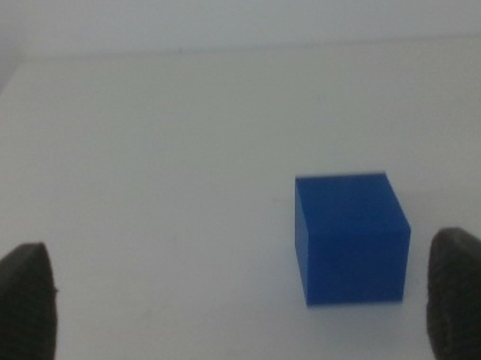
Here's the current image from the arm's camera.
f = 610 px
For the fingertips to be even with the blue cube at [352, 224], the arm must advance 16.1cm.
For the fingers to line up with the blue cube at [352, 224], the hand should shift 5.7cm to the right.
